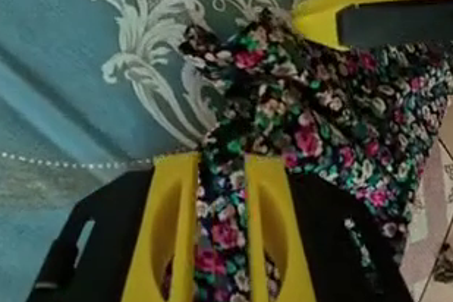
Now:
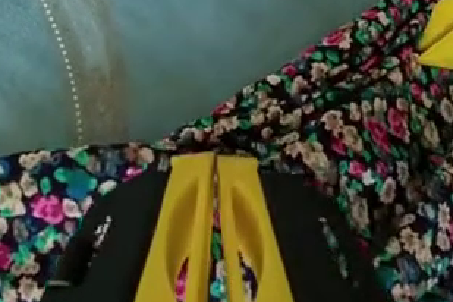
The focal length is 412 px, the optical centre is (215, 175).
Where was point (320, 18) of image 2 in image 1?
out of view
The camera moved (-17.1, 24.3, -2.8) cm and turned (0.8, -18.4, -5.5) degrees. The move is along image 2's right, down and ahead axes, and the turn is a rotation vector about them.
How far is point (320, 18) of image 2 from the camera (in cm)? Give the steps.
Same point in image 1: out of view, so can't triangulate
Depth: about 28.4 cm
